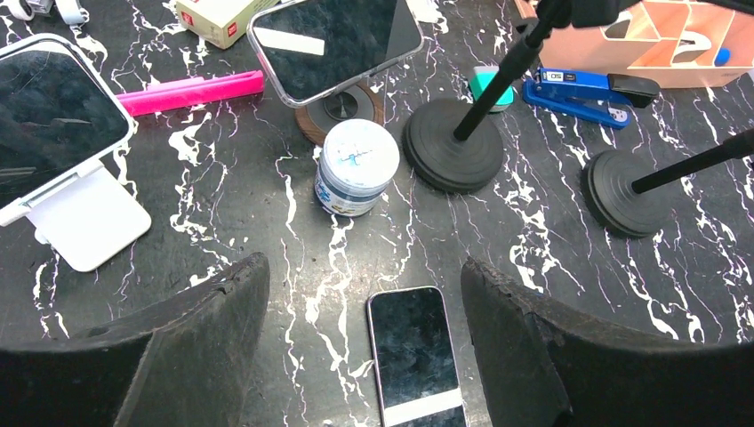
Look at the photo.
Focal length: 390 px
Operator: Lateral avoidance of the gripped phone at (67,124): which direction should the gripper move?
Robot: right
Operator: To end up at the stand at (356,102), does the gripped phone have to move farther from the camera or closer to it?
Robot: farther
Operator: Reply with right or left: which side of the gripped phone is the stand at (356,102) on in the image?
Robot: right
